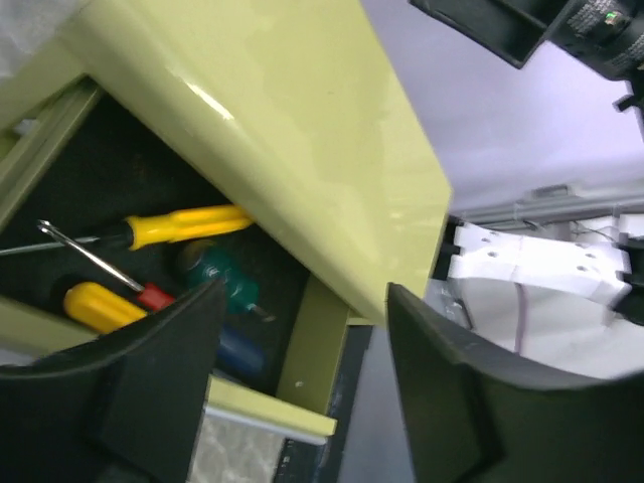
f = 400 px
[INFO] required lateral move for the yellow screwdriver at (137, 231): left
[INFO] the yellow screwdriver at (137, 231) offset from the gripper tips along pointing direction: 0.06 m
